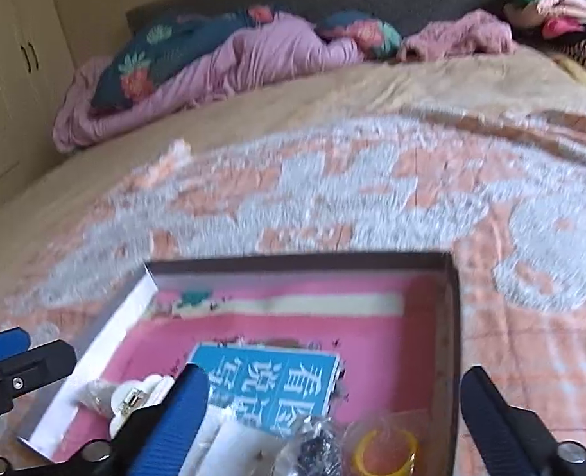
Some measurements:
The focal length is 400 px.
| camera range to point (495, 132) (mm) | 540 |
| direct distance point (429, 14)–point (516, 34) (mm) | 428 |
| point (429, 14) observed depth (mm) | 1571 |
